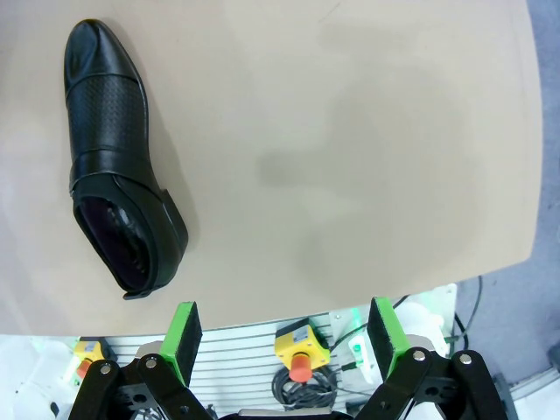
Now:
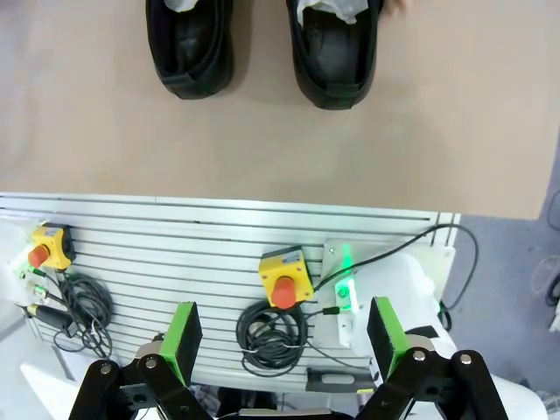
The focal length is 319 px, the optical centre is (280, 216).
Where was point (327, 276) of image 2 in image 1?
[340, 337]
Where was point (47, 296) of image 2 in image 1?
hidden
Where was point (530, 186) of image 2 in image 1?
[516, 235]
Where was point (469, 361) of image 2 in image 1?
on the gripper
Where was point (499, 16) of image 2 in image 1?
[452, 71]
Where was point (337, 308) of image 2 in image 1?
[354, 363]
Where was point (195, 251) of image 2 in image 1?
[218, 339]
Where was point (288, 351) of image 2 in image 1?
[323, 397]
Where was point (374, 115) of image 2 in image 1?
[332, 235]
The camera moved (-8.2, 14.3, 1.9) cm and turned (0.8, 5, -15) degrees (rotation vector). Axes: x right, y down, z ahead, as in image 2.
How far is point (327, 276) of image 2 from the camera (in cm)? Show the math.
In image 1: (340, 337)
Lens distortion: too large to triangulate
Depth: about 54.2 cm
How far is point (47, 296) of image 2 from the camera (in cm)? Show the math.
In image 1: hidden, so can't triangulate
Depth: about 56.0 cm
